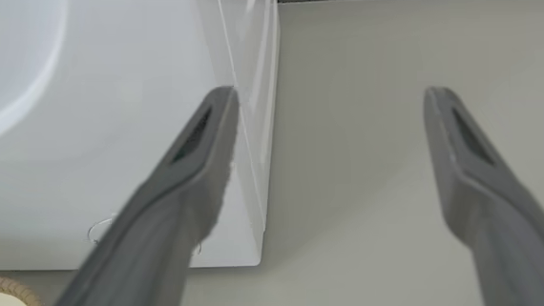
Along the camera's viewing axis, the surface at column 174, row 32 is 0.31 metres out.
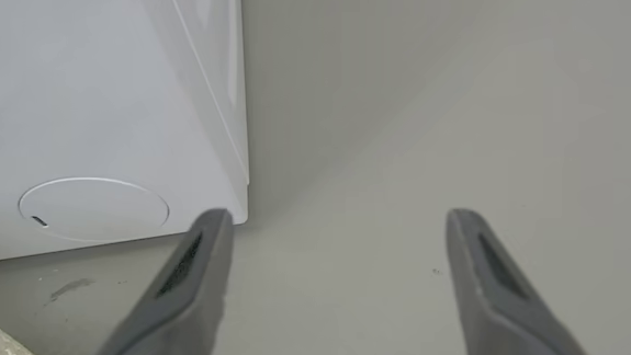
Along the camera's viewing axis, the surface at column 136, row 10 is 0.29 metres out.
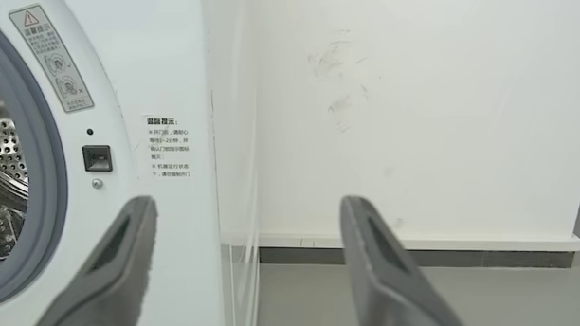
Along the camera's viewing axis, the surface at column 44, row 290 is 0.42 metres out.
